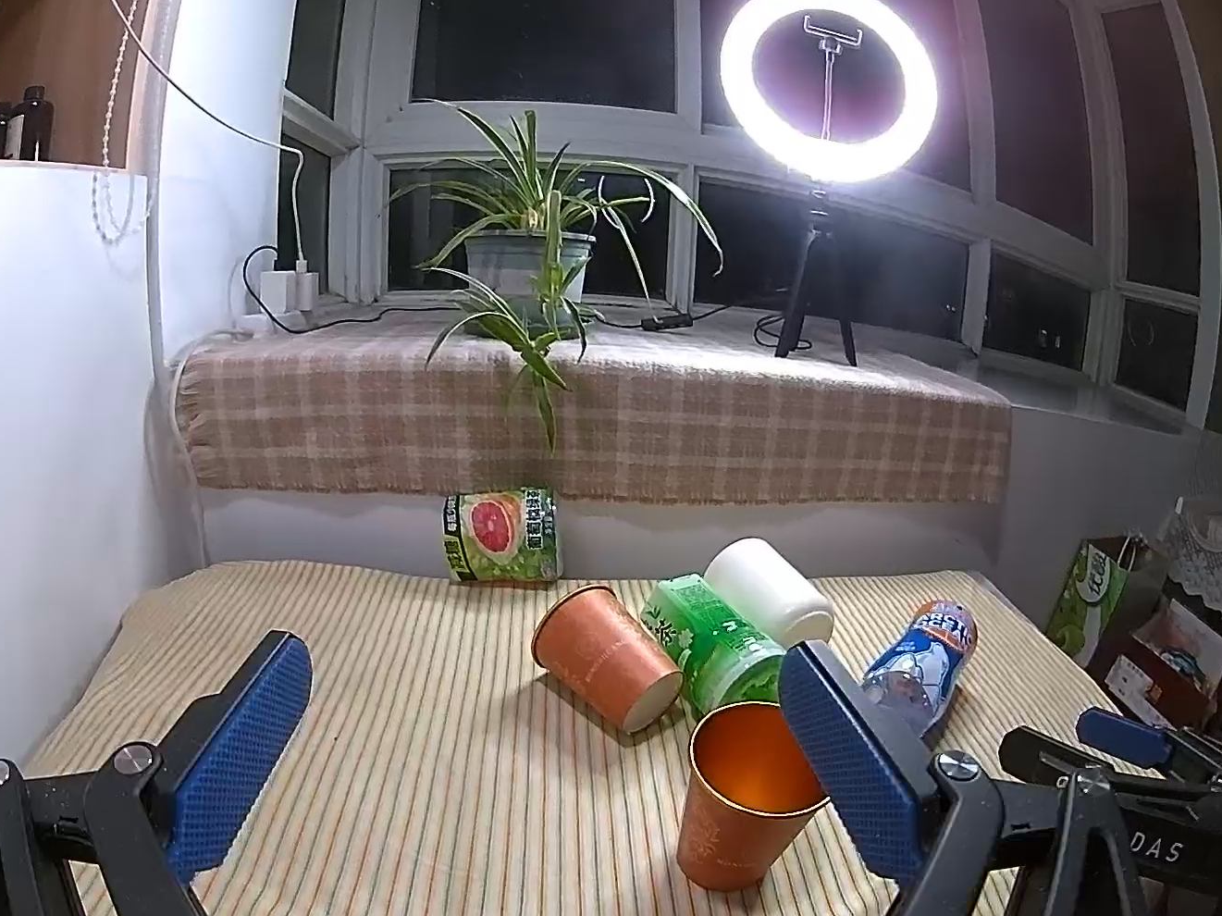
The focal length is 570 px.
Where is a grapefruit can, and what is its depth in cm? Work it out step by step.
Position in the image: (499, 535)
Opposite edges: (444, 544), (557, 532)
Apparent span = √((557 - 444)² + (544 - 532)²) = 114 px
Actual span ≈ 9.6 cm
Depth = focal length · actual span / apparent span = 570 · 9.6 / 114 = 48.0 cm
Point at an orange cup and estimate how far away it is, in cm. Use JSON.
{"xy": [756, 790], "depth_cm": 24.8}
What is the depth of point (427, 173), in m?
1.120
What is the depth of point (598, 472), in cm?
52.4
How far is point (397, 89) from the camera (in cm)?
100.1
